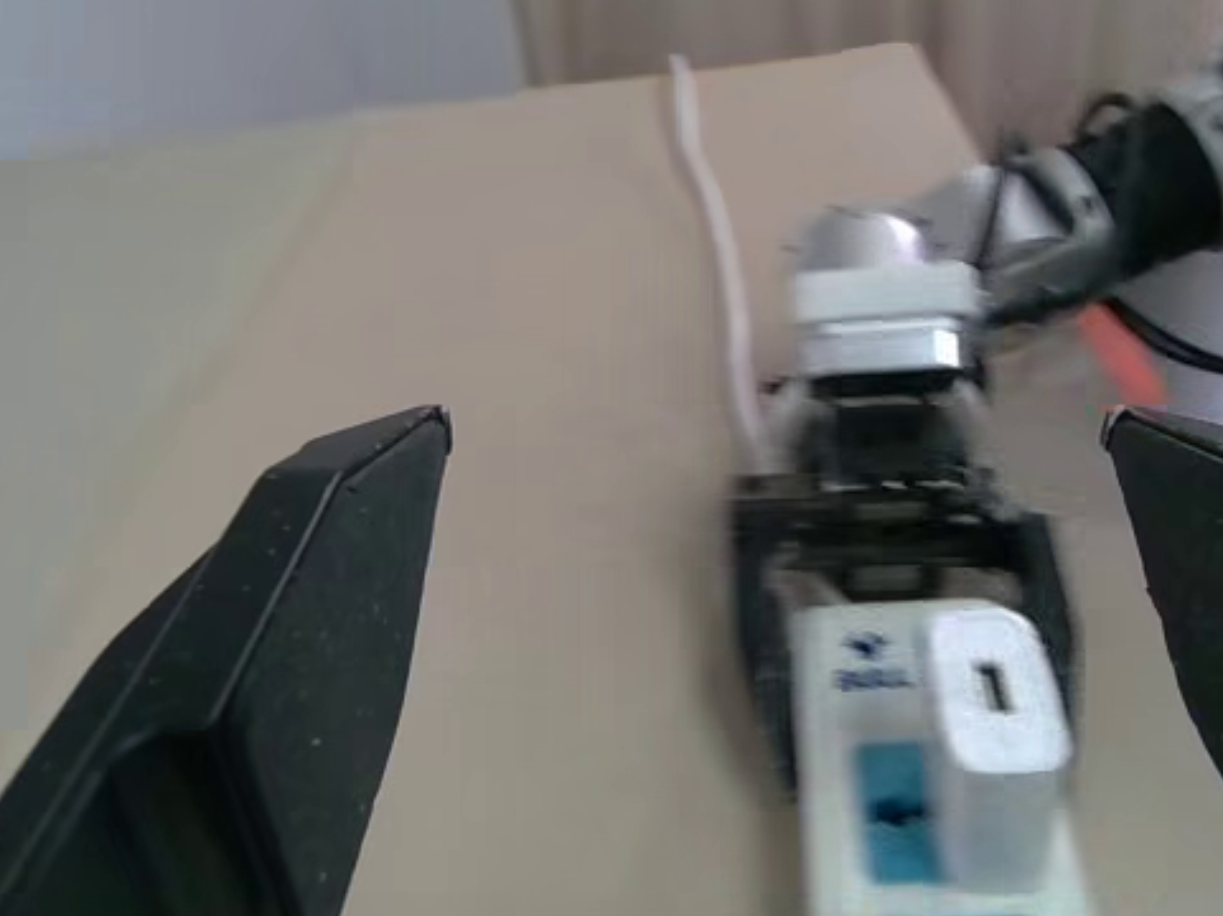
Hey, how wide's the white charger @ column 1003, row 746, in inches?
around 1 in

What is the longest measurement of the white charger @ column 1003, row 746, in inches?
around 2 in

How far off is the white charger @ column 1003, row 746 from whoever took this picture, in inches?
around 8 in

